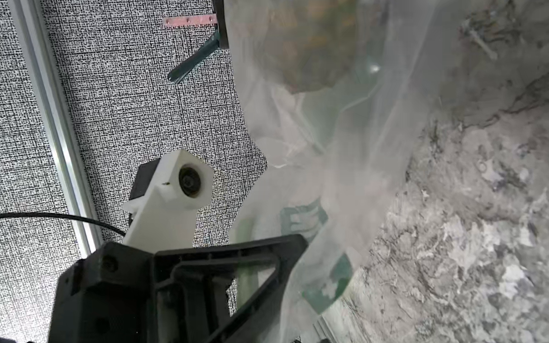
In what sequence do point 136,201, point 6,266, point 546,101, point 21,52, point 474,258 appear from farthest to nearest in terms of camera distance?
point 6,266 → point 21,52 → point 136,201 → point 474,258 → point 546,101

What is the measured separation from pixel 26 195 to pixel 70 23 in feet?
0.943

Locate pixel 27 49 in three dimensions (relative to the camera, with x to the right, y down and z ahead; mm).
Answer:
(-383, -175, 499)

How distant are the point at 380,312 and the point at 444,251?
0.124 m

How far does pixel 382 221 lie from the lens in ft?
0.786

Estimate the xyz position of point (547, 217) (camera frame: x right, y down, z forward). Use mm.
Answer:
(111, 18, 117)

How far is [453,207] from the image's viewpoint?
168 mm

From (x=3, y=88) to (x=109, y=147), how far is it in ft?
0.562

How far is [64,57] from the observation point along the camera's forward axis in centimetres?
53.8

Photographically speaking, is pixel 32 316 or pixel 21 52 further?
pixel 32 316

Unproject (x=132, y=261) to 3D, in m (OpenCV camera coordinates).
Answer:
(-0.067, 0.040, 0.146)

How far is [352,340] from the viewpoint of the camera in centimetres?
36.8

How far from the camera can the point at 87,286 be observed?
13.1cm

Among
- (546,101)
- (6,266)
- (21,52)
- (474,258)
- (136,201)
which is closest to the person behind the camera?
(546,101)

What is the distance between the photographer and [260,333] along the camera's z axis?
12.9 cm

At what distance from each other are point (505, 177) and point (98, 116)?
0.607 metres

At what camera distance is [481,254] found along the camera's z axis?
0.500 feet

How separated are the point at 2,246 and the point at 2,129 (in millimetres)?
196

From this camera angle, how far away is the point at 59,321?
129mm

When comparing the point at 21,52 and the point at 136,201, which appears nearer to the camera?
the point at 136,201

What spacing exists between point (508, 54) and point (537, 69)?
15 mm

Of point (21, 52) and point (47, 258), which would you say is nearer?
point (21, 52)

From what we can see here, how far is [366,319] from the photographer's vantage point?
315mm
